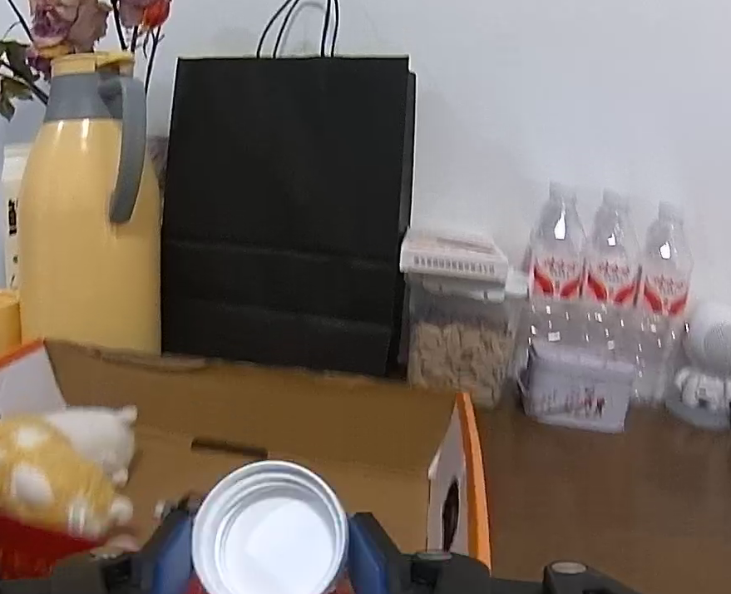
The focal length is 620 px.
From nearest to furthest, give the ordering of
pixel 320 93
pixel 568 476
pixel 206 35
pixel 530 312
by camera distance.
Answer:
1. pixel 568 476
2. pixel 320 93
3. pixel 530 312
4. pixel 206 35

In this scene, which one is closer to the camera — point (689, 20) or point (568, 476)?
point (568, 476)

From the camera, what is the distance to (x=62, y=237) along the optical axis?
492 mm

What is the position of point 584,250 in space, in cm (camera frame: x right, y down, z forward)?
(23.8, -5.4, 64.3)

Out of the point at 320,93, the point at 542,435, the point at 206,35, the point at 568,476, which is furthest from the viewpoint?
the point at 206,35

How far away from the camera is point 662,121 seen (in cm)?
63.0

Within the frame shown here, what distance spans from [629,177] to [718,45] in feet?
0.688

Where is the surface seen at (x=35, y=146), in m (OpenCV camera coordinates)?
(-0.297, -0.148, 0.502)

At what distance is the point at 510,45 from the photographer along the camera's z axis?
645mm

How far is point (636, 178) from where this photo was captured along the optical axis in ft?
2.121

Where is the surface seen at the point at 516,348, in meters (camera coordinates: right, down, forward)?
(0.157, 0.050, 0.625)

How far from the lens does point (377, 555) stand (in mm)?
107

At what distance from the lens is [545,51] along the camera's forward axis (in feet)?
2.097

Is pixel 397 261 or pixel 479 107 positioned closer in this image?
pixel 397 261

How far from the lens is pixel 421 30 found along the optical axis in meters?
0.657

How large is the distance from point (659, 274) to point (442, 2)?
37.8cm

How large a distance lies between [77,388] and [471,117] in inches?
19.43

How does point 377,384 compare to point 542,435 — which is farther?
point 542,435

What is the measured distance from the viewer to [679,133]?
0.628 metres

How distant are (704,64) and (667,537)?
52.4 centimetres

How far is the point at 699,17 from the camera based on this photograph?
59.5 cm

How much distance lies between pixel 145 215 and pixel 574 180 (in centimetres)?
45.4

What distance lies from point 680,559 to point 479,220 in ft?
1.412
